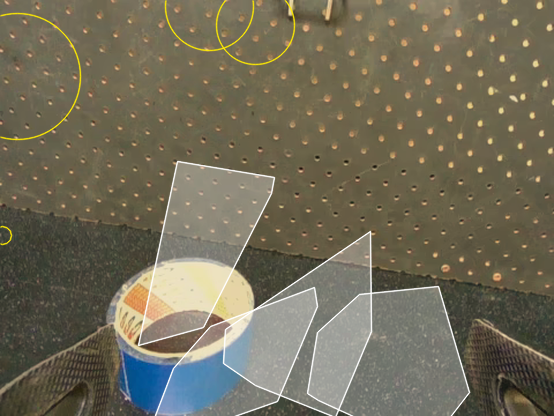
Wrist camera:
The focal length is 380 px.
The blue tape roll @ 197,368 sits 139 millimeters from the gripper's fingertips.
